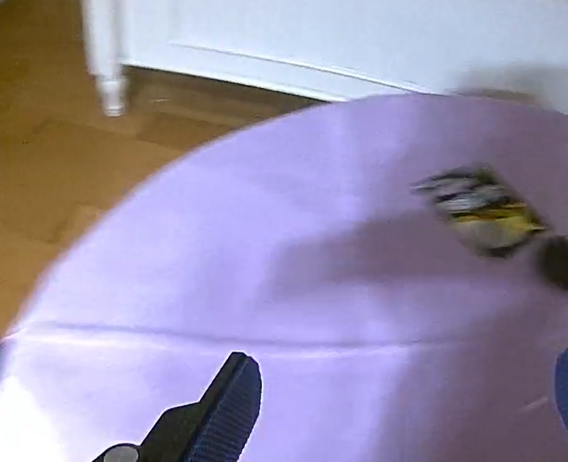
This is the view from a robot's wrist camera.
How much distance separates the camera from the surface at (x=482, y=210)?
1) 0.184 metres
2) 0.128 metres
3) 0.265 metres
3

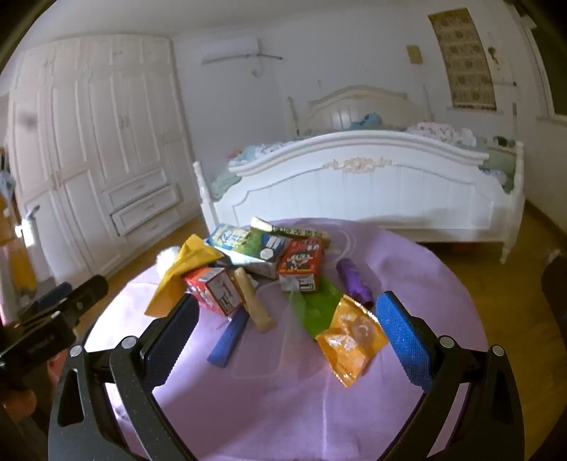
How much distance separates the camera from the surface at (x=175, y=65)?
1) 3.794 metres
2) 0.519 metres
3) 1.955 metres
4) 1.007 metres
3

